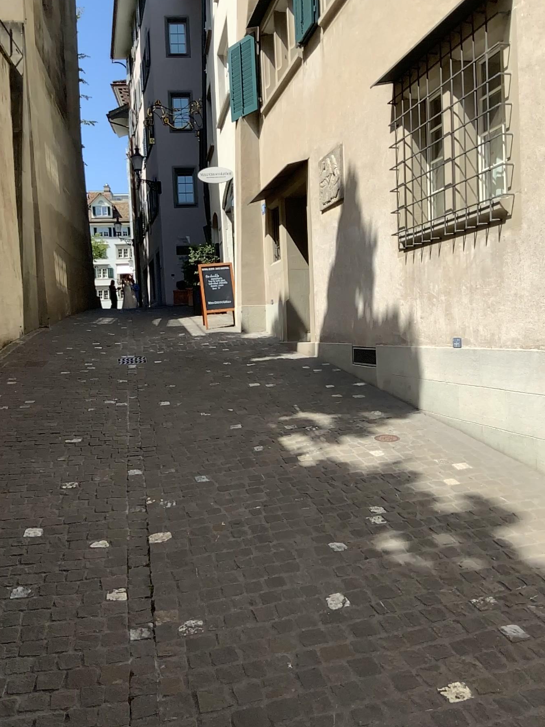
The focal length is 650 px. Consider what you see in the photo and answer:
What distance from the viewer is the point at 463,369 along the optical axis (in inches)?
191

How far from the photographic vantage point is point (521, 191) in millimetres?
4052

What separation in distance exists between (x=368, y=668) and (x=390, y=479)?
1.81 metres

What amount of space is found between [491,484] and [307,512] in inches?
43.6

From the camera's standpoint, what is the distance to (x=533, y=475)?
3904 mm

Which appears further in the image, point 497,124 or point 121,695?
point 497,124

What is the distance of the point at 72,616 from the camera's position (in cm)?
265

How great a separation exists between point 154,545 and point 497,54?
3881 mm

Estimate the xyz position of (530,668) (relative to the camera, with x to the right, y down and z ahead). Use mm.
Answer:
(888, 1049, 2244)

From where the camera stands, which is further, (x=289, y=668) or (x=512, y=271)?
(x=512, y=271)

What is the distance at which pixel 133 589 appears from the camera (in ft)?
9.39

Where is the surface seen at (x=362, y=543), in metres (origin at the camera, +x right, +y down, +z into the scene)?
(0.44, 0.88, 3.21)

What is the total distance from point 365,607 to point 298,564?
1.51 ft

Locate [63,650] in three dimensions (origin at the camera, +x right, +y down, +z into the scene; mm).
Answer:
(-779, 1068, 2429)

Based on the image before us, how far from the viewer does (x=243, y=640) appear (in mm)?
2469

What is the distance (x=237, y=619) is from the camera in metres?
2.61

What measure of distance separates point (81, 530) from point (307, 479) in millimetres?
1398

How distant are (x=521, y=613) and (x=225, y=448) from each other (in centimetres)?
258

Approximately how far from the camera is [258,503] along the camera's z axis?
12.3 feet

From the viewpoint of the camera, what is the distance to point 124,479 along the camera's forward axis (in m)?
4.16
